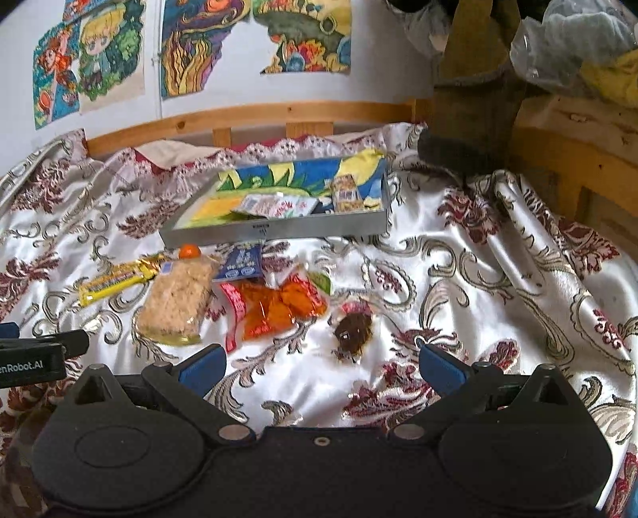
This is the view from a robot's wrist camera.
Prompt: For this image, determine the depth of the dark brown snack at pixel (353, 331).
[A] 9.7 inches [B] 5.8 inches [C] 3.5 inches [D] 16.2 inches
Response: A

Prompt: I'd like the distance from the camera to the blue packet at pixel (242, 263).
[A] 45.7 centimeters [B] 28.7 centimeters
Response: B

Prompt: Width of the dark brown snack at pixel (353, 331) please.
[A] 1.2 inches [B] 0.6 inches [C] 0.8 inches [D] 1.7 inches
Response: A

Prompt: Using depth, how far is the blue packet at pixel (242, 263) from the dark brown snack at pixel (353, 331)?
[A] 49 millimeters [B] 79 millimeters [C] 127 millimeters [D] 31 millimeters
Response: C

